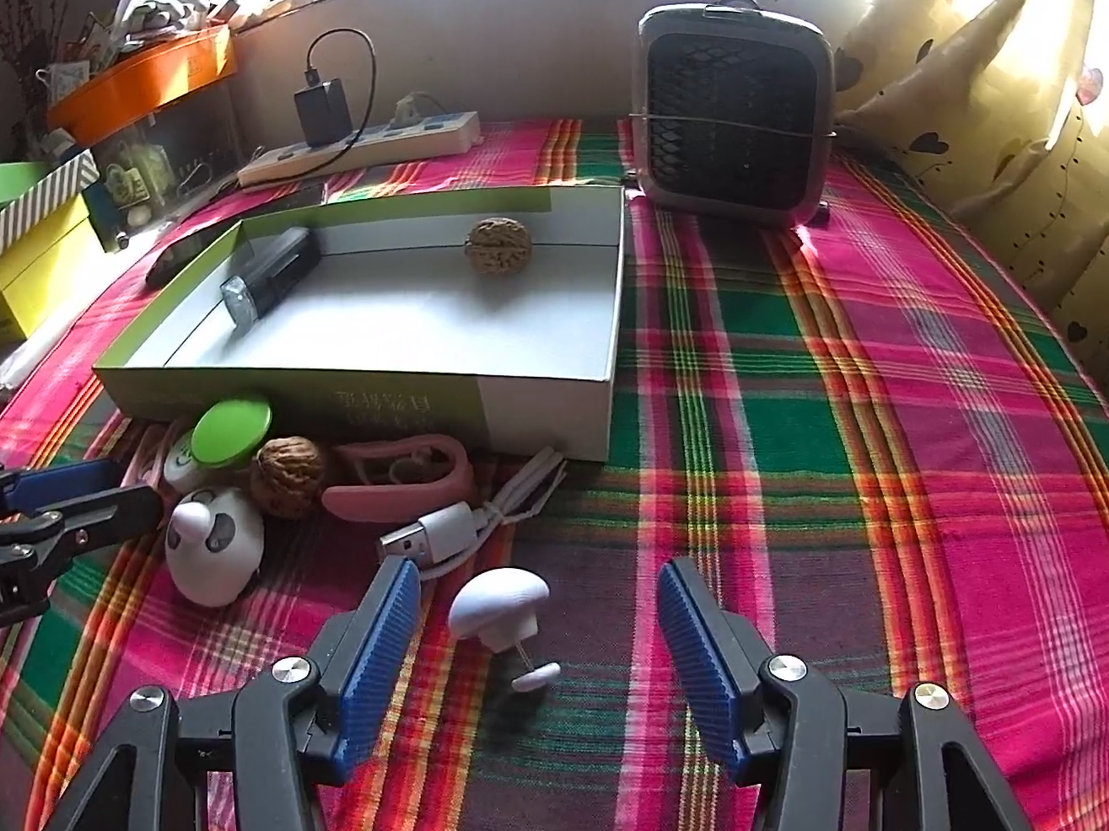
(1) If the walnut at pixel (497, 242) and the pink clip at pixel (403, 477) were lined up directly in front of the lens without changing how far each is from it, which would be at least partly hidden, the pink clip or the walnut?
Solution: the walnut
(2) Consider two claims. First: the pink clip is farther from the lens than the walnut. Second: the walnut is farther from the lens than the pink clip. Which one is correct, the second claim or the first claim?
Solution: the second claim
